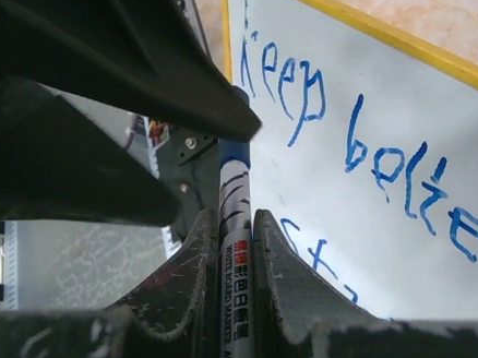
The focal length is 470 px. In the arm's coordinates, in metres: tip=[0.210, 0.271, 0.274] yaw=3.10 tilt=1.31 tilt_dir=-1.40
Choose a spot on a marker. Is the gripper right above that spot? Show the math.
Marker: pixel (232, 236)
Where the gripper would land: (390, 264)
Error right in the picture ≈ 0.017 m (measured in the arm's xy plane; from this camera angle, the point appears left of the landing spot)
Error up in the picture ≈ -0.011 m (measured in the arm's xy plane; from this camera angle, the point appears above the landing spot)
Picture right, in the arm's axes = (cos(yaw), sin(yaw)) = (cos(3.10), sin(3.10)) = (-0.999, 0.042)
Picture up, in the arm's axes = (-sin(yaw), cos(yaw)) = (-0.042, -0.999)
Move = error right × picture right + error up × picture up = 0.017 × (-0.999, 0.042) + (-0.011) × (-0.042, -0.999) = (-0.017, 0.012) m
Target = tip + move = (0.210, 0.271) + (-0.017, 0.012) = (0.193, 0.283) m
Length of the move = √((-0.017)² + 0.012²) = 0.021 m
Lined up (within 0.02 m)? 0.021 ≥ 0.02, so no
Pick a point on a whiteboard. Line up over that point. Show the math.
Whiteboard: pixel (470, 205)
Where the gripper would land: (390, 264)
Error right in the picture ≈ 0.051 m
Error up in the picture ≈ 0.013 m
Picture right, in the arm's axes = (cos(yaw), sin(yaw)) = (cos(3.10), sin(3.10)) = (-0.999, 0.042)
Picture up, in the arm's axes = (-sin(yaw), cos(yaw)) = (-0.042, -0.999)
Move = error right × picture right + error up × picture up = 0.051 × (-0.999, 0.042) + 0.013 × (-0.042, -0.999) = (-0.051, -0.011) m
Target = tip + move = (0.210, 0.271) + (-0.051, -0.011) = (0.159, 0.260) m
Length of the move = √((-0.051)² + (-0.011)²) = 0.052 m
Lined up before the move (within 0.02 m)? 0.052 ≥ 0.02, so no
